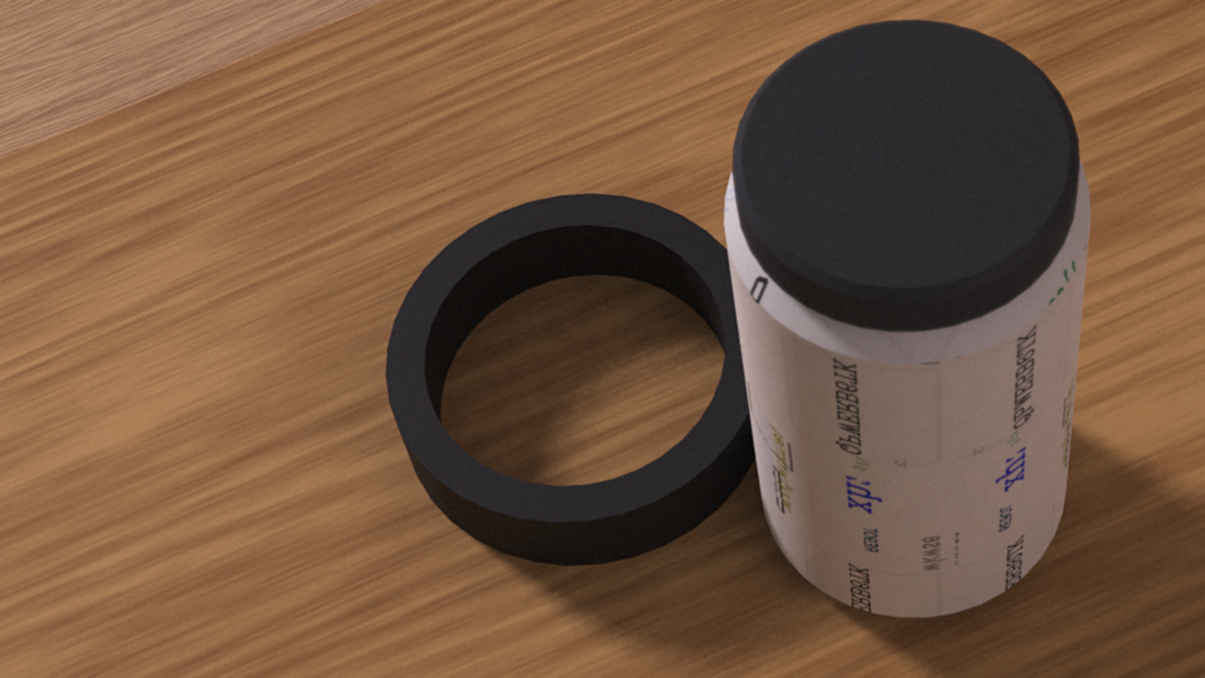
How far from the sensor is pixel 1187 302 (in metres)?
0.629

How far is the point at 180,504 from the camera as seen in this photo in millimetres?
633

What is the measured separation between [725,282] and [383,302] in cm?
9.8

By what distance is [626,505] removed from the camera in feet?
1.937

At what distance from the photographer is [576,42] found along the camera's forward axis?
696mm

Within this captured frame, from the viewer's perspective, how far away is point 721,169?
66.7 cm

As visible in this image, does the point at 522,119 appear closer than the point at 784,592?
No

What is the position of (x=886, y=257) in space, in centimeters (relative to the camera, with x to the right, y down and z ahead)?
(5.5, -1.6, 47.4)

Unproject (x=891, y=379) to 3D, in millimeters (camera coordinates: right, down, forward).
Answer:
(58, 8, 490)

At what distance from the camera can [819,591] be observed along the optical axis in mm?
599

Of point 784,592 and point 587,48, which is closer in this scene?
point 784,592

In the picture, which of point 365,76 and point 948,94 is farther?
point 365,76

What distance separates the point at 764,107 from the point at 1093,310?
169mm

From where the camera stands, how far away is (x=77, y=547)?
2.068 feet

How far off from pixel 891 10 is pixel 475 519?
196 mm

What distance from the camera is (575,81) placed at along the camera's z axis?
68.9cm

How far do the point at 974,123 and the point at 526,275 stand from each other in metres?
0.188
